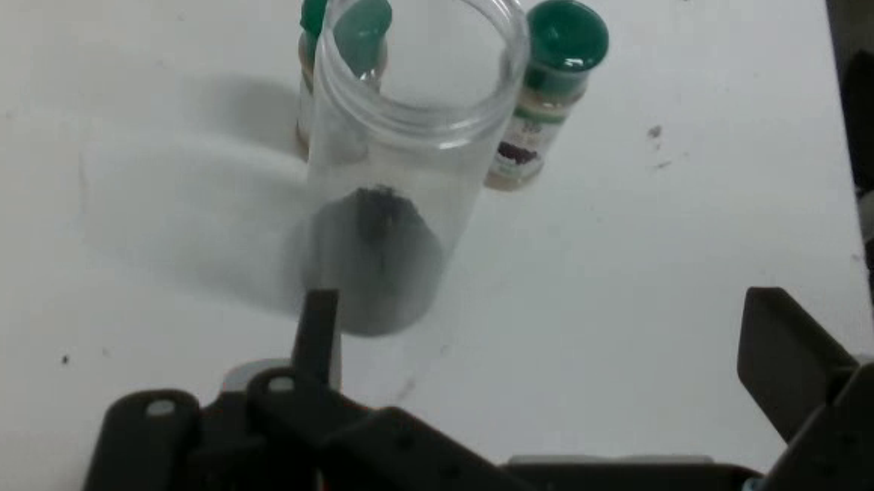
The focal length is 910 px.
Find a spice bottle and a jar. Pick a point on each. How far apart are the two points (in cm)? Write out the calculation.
Spice bottle: pixel (567, 32), depth ≈ 37.3 cm
Jar: pixel (400, 160), depth ≈ 27.7 cm
Gap across the image ≈ 9.0 cm
Depth gap = 37.3 − 27.7 = 9.6 cm
Straight-line distance = √(gap across the image² + depth gap²) = √(9.0² + 9.6²) = 13.2 cm
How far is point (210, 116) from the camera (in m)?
0.454
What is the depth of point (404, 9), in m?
0.279
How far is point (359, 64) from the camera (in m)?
0.280
